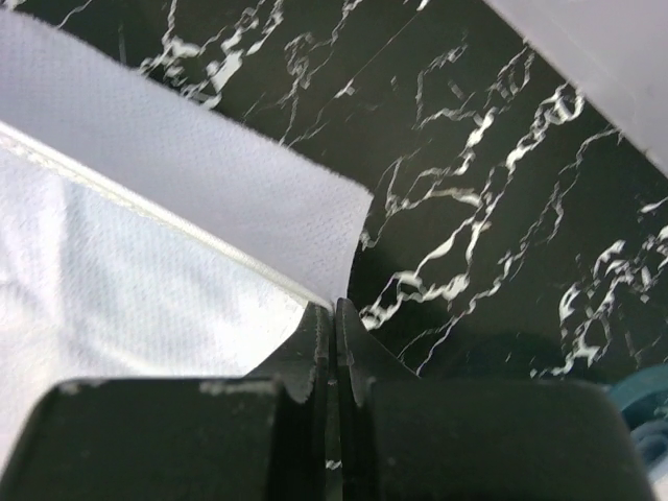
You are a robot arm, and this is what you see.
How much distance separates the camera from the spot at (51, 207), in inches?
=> Approximately 9.6 inches.
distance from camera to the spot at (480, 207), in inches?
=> Approximately 11.7 inches.
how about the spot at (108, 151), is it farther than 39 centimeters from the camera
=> No.
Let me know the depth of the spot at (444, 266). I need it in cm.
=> Approximately 29.0 centimeters.
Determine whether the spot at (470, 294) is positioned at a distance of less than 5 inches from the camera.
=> No.
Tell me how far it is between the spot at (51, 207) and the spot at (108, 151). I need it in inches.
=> Approximately 1.8 inches.
